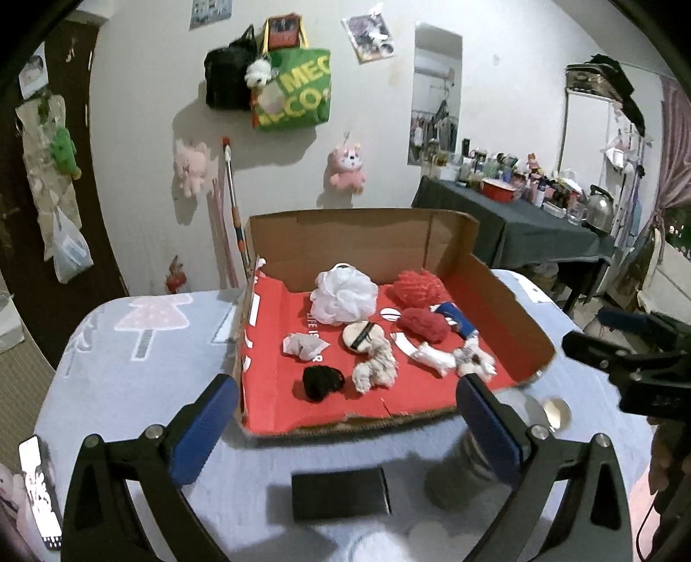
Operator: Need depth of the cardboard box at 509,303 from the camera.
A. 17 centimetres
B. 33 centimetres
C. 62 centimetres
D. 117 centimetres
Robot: B.
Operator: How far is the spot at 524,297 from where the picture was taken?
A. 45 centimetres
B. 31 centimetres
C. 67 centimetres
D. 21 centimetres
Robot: A.
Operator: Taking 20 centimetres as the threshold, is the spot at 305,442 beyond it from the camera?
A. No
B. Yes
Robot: B.
